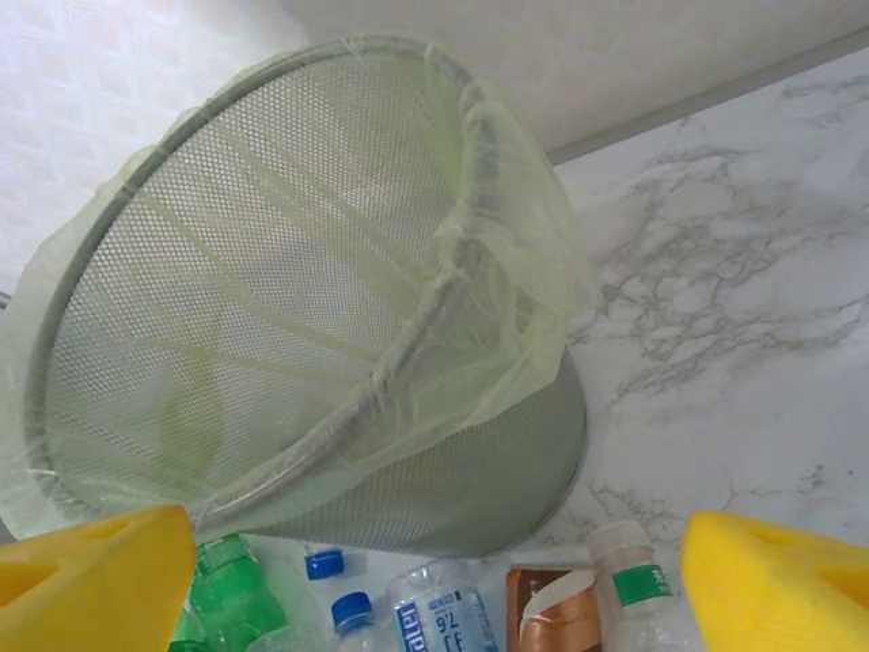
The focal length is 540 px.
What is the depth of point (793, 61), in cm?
50.0
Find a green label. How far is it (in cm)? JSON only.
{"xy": [641, 583], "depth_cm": 32.0}
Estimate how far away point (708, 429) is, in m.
0.381
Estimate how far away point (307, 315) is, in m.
0.434
